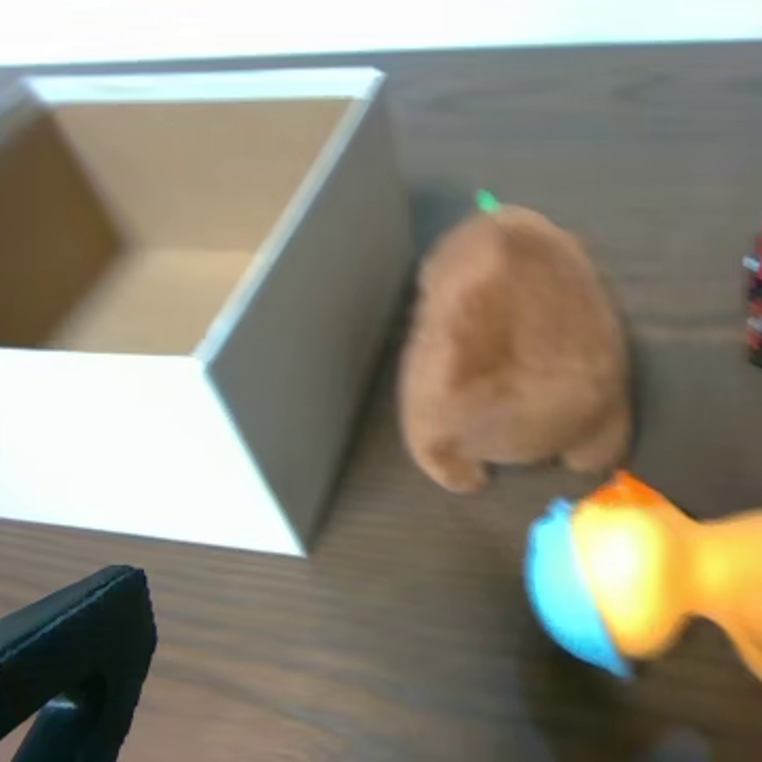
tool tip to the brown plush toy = 14.0cm
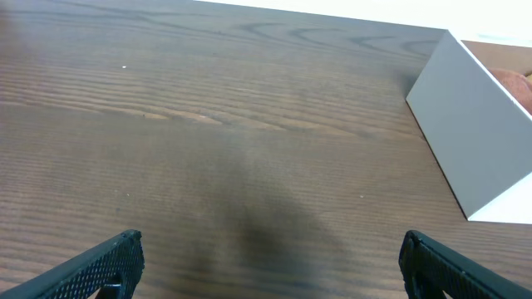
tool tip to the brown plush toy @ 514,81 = 29.8cm
